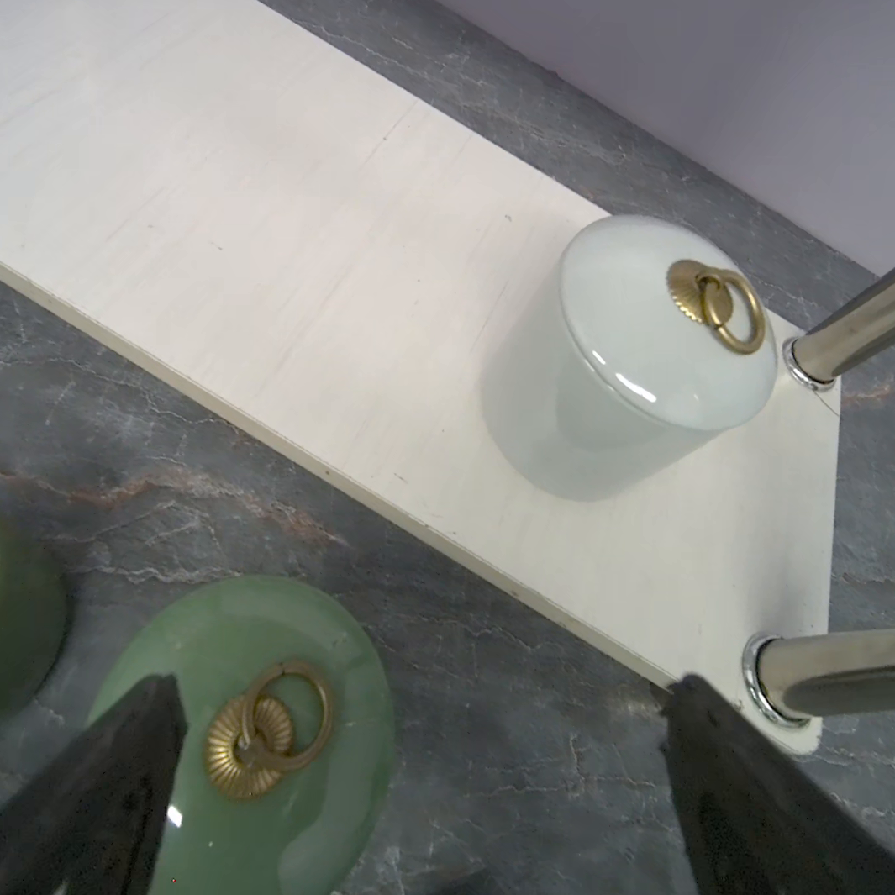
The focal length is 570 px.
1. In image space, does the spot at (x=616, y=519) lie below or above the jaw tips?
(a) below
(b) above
b
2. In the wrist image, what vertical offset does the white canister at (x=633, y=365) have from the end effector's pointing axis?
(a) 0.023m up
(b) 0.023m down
a
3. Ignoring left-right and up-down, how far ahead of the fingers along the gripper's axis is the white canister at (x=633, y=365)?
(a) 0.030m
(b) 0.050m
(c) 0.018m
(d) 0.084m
d
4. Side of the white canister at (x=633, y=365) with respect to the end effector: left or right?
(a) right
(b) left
a
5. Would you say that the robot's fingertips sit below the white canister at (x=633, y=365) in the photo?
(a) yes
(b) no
a
